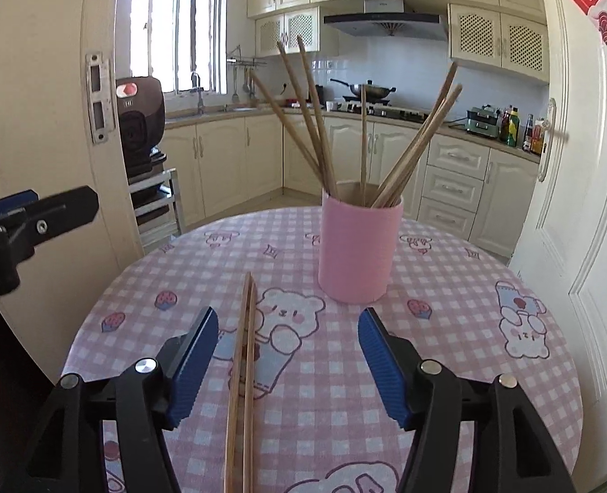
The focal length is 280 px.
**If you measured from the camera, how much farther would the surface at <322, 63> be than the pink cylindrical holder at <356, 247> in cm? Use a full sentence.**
The surface at <322, 63> is farther from the camera than the pink cylindrical holder at <356, 247> by 197.4 cm.

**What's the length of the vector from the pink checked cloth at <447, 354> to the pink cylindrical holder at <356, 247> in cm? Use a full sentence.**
The distance separating the pink checked cloth at <447, 354> and the pink cylindrical holder at <356, 247> is roughly 13.5 cm.

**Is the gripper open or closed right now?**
It's open.

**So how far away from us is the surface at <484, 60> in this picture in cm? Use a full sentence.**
From where the picture was taken, the surface at <484, 60> is about 126.0 cm away.

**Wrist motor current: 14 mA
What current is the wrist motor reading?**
14 mA

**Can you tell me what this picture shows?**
A gripper with blue-padded fingers reaches over a round table where thin wooden sticks lie near a container holding more of them, with a kitchen in the background.

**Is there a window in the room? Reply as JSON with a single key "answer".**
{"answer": "yes"}

